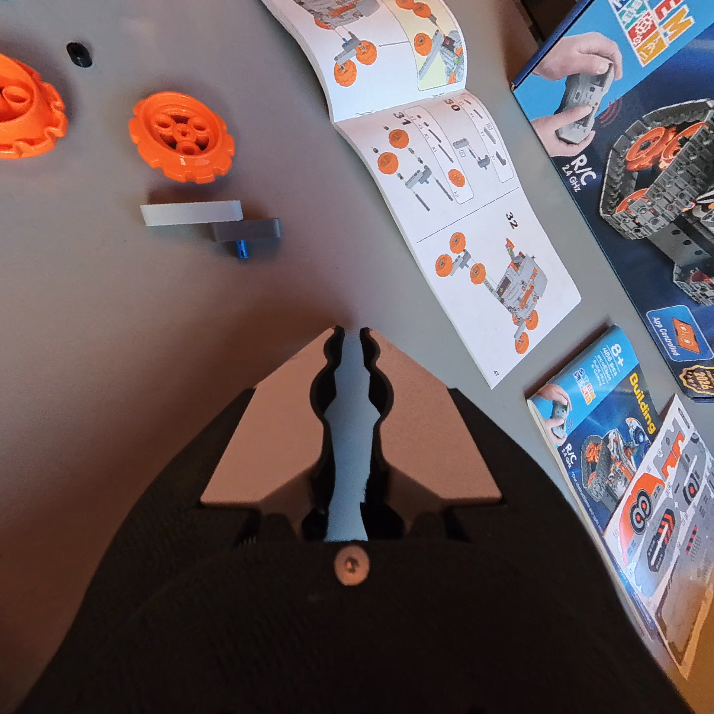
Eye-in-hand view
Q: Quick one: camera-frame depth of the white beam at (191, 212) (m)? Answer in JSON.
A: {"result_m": 0.126}
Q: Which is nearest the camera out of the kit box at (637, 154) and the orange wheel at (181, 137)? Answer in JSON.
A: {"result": "orange wheel"}
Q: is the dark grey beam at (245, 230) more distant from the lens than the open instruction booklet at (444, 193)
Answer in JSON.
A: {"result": false}
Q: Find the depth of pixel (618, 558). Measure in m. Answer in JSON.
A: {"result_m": 0.205}
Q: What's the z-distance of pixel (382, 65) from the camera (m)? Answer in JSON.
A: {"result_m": 0.179}
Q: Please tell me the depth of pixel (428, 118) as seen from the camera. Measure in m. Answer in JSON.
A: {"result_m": 0.198}
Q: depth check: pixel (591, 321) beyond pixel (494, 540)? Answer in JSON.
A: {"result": true}
